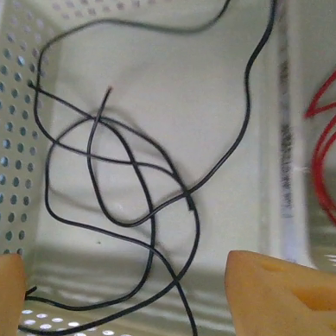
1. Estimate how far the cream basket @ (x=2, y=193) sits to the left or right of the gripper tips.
0.096 metres left
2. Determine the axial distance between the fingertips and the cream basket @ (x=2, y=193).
0.161 metres
